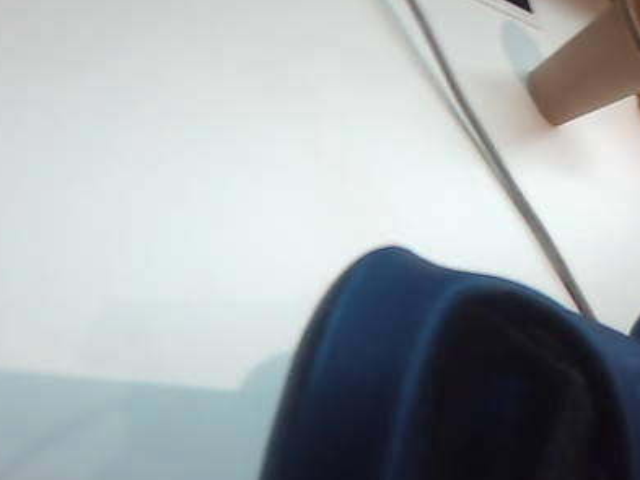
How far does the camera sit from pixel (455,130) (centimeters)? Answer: 50.7 cm
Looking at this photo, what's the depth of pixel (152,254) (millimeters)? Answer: 301 mm
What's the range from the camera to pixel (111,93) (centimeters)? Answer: 32.0 cm
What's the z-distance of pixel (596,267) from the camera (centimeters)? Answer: 57.8 cm
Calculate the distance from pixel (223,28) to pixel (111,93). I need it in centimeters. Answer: 8.8 cm
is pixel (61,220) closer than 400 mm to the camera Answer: yes
